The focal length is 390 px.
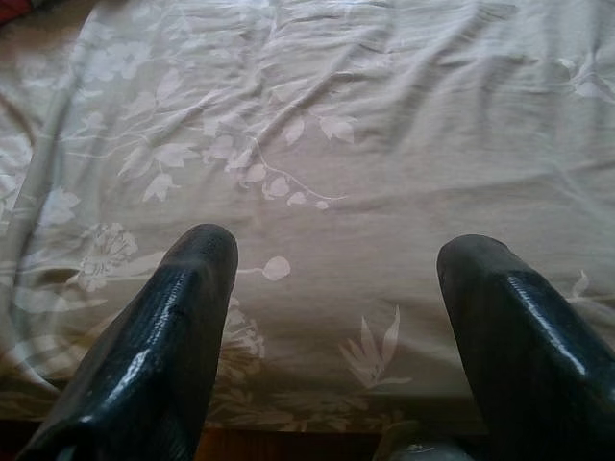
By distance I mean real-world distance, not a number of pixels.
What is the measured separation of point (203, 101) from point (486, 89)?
11.36 inches

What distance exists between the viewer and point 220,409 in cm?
37.5

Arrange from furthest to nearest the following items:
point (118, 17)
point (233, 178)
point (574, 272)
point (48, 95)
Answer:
point (118, 17) → point (48, 95) → point (233, 178) → point (574, 272)

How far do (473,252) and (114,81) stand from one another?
459mm

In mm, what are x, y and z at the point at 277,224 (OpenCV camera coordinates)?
(-25, -4, 329)

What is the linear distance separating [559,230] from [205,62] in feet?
1.289

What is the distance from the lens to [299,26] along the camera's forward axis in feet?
1.505

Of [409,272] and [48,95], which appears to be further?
[48,95]

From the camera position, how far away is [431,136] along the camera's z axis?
0.360 m

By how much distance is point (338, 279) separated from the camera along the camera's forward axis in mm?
302

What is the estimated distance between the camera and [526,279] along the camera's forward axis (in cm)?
7.0

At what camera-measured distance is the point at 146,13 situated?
19.33 inches

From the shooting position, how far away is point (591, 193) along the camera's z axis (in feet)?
1.044

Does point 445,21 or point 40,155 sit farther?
point 445,21

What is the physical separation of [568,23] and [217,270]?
0.510 meters

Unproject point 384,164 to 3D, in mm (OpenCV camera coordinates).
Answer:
(70, -58, 349)

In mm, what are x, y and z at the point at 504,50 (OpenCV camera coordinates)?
(210, -189, 406)

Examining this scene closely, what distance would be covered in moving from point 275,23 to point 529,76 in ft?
0.953

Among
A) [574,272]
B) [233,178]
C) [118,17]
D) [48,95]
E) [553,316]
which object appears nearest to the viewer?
[553,316]

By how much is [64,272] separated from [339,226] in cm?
23.3

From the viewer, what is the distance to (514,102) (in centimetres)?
37.0

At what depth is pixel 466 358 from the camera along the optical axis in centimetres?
8.8

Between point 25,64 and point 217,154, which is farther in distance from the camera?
point 25,64
